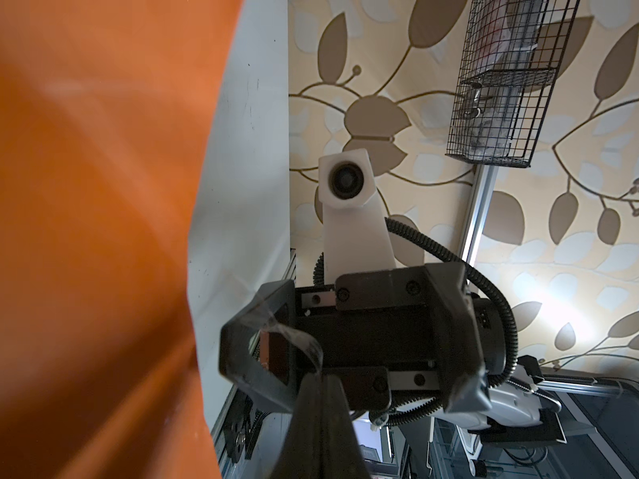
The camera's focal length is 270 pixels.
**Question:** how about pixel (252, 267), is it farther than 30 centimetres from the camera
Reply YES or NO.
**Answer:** YES

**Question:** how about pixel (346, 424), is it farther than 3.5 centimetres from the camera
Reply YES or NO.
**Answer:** YES

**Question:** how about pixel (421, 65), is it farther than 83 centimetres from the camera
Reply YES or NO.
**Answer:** NO

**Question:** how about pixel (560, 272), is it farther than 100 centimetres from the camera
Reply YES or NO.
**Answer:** NO

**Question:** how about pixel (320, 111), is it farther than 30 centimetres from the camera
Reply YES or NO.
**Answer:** YES

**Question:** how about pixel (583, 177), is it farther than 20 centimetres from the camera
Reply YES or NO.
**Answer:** YES

